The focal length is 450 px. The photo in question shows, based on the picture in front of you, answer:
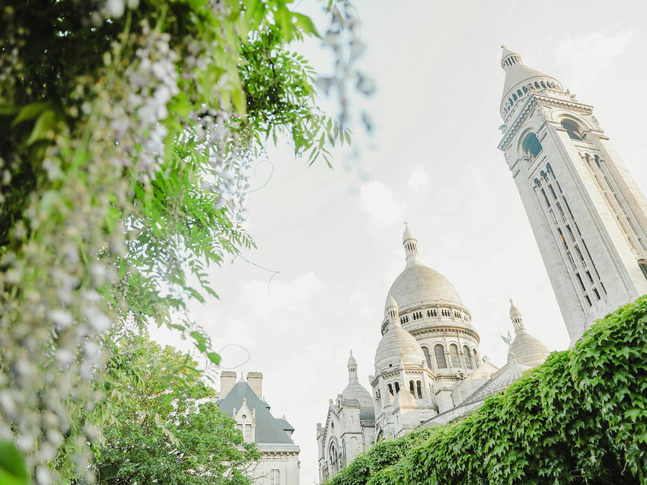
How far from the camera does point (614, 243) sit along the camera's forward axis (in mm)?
42107

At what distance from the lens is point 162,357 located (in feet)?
75.9

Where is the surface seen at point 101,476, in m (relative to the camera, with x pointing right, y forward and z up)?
(-10.62, 21.82, -11.21)

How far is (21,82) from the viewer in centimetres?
263

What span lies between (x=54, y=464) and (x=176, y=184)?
647 centimetres

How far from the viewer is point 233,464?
84.8 ft

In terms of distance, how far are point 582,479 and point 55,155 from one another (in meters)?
12.5

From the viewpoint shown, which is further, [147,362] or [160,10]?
[147,362]

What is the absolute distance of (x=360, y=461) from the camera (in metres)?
27.4

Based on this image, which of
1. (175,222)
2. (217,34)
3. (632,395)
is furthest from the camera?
(632,395)

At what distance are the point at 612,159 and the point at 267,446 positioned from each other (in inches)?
1978

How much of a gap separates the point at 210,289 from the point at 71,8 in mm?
2321

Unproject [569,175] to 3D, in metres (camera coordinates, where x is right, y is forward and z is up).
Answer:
(26.10, 46.82, 7.08)

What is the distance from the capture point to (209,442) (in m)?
22.9

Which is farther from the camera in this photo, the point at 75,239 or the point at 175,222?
the point at 175,222

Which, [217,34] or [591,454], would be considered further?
[591,454]

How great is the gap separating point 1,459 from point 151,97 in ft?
5.61

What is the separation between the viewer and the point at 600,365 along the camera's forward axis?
8.56 meters

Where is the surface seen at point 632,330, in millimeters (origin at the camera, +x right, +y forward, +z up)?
(5950, 8448, -1700)

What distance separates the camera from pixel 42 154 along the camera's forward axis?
6.67 feet

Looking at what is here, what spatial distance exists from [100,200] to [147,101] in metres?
0.57

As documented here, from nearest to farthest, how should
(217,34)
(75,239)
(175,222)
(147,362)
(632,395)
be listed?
1. (75,239)
2. (217,34)
3. (175,222)
4. (632,395)
5. (147,362)

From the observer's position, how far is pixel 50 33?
2.85 metres
